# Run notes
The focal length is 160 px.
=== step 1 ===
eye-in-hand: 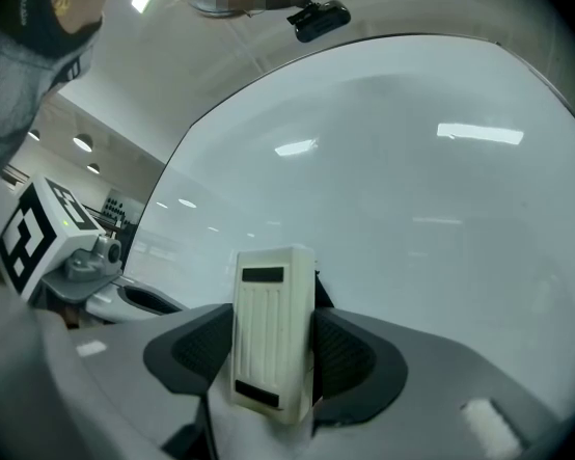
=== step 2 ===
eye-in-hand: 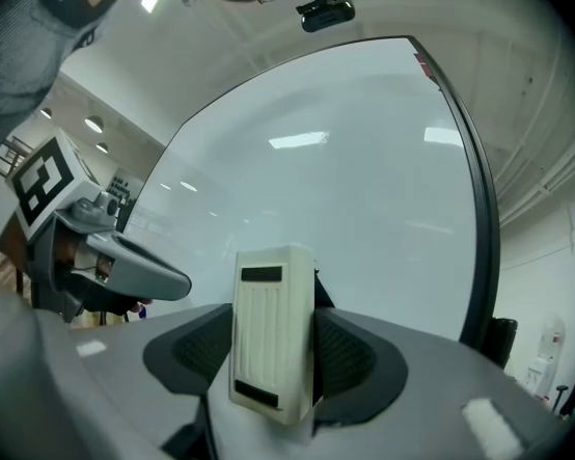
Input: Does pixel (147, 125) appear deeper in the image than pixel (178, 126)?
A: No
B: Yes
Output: A: No
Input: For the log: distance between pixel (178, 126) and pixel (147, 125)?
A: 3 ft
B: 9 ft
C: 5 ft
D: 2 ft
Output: D: 2 ft
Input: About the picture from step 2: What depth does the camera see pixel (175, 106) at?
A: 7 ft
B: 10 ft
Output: A: 7 ft
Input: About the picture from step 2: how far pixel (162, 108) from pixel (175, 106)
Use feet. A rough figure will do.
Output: 1 ft
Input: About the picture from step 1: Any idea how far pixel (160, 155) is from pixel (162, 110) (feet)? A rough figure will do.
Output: 3 ft
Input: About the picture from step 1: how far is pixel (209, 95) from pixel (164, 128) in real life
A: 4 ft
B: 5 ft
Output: A: 4 ft
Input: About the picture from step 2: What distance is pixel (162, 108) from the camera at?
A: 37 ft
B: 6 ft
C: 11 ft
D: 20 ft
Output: B: 6 ft
